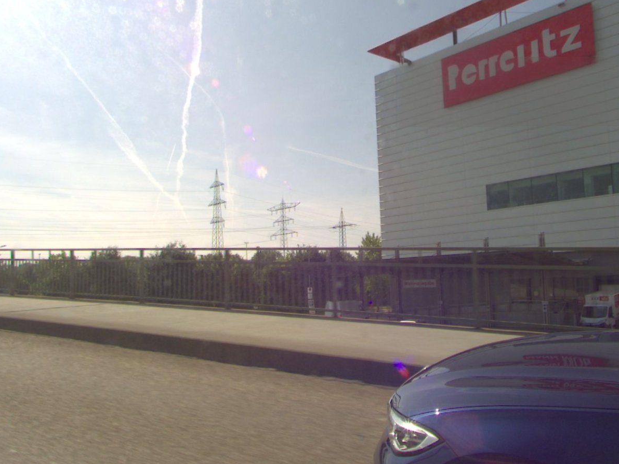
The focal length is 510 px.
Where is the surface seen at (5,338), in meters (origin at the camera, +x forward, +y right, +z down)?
(8.08, -4.74, 1.60)

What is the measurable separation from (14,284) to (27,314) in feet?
19.3

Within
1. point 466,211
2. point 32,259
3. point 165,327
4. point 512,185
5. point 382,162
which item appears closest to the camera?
point 165,327

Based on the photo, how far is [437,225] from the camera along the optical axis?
53388 mm

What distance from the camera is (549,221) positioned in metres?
44.9

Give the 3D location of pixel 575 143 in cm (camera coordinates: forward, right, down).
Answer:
(4362, 2303, -741)

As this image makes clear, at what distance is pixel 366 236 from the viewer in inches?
2617

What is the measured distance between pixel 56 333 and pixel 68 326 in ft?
1.07

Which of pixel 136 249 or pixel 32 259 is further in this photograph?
pixel 32 259

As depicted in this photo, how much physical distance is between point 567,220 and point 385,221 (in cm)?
1999

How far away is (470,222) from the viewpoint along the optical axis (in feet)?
166

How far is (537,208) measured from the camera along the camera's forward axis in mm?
45735

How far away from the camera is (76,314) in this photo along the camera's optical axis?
926cm

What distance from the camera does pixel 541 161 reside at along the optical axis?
45663mm

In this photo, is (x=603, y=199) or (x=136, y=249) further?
(x=603, y=199)

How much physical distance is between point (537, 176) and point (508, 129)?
5.34 meters

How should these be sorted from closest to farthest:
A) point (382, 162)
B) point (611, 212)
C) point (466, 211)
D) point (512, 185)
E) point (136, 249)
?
point (136, 249)
point (611, 212)
point (512, 185)
point (466, 211)
point (382, 162)

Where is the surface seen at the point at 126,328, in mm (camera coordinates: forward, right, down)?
(7505, -2669, 1356)

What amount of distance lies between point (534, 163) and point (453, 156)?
8.47 meters

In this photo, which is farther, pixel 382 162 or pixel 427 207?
pixel 382 162

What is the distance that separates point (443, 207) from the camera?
2079 inches

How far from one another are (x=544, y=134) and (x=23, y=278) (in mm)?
43983

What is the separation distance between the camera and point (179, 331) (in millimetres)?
7265
